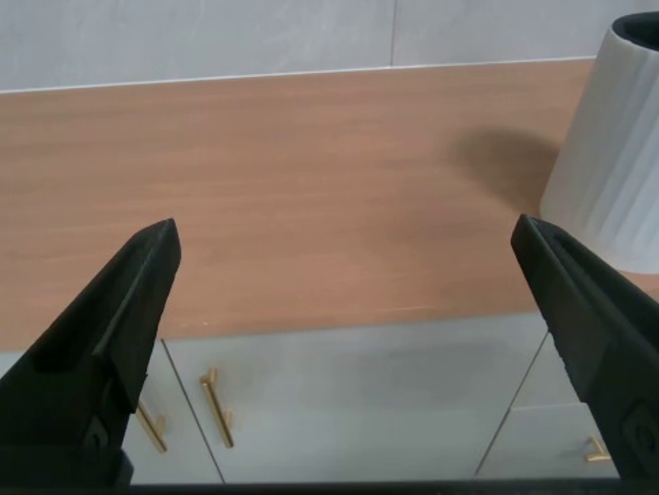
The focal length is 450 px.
For the surface at <273, 151> and the surface at <613, 209>, whose distance to the camera is larger?
The surface at <273, 151>.
Would the surface at <279, 70> be farther from the viewpoint than the surface at <73, 282>? Reply YES or NO.
YES.
The surface at <269, 180> is how far from the camera?
55.5 centimetres.
What's the camera depth reading for the surface at <588, 433>?
67.1 centimetres.
How far is the surface at <276, 235> from where the picture was taken?
47.6 centimetres.
